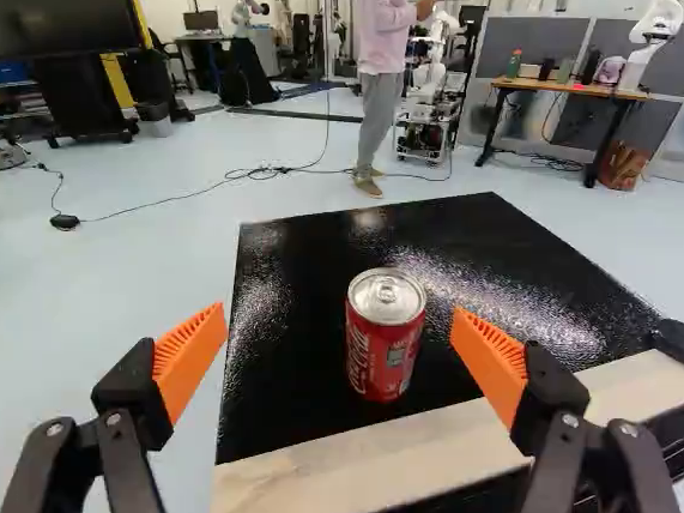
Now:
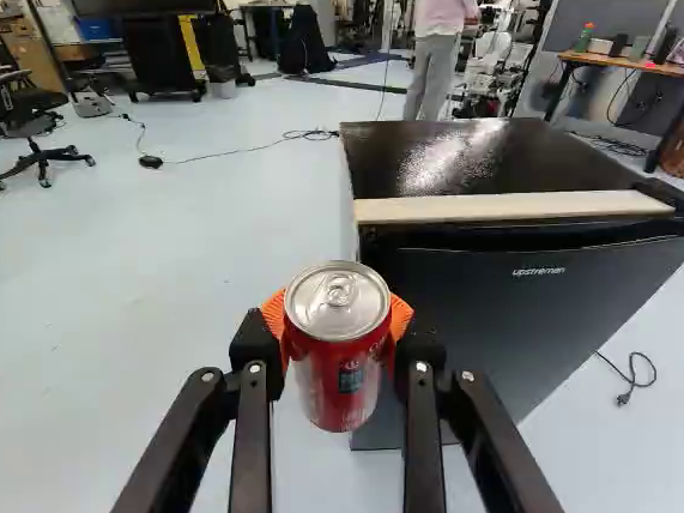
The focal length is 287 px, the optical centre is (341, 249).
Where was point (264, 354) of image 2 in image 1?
on the gripper
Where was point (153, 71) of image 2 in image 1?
[74, 114]
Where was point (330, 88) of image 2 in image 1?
[274, 119]
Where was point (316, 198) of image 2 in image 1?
hidden
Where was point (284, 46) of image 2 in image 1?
[224, 78]
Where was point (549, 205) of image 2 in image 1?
hidden
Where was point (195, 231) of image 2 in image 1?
[114, 311]
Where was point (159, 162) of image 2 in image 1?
[75, 221]
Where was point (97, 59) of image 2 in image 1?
[11, 103]
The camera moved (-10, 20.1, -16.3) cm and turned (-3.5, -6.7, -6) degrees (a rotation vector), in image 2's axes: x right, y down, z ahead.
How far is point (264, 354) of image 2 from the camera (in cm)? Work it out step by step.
Same point in image 1: it moves with the camera, so can't triangulate
Depth by eye ≈ 13.5 cm
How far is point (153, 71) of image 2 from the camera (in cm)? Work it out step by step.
Same point in image 1: (74, 114)
Lens distortion: too large to triangulate
Depth by eye ≈ 346.8 cm
